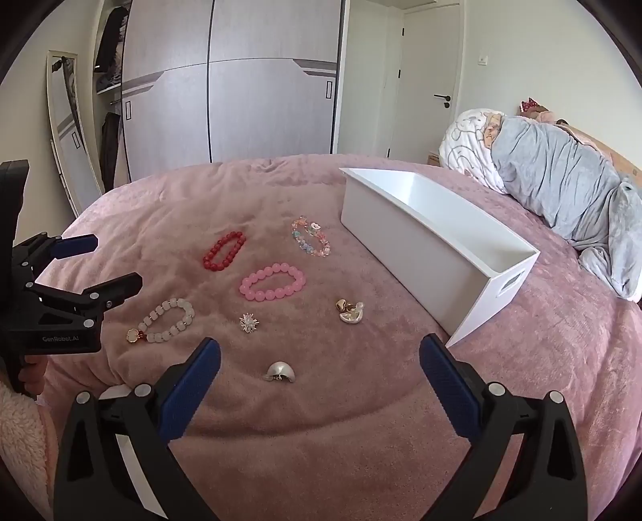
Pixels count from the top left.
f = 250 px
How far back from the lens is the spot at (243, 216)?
~39.1 cm

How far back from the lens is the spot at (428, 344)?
~9.8 cm

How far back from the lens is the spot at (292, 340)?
~22.5 cm

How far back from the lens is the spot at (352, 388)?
~18.8 cm

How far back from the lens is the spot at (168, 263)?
~28.0 cm

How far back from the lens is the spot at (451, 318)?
~22.8 cm

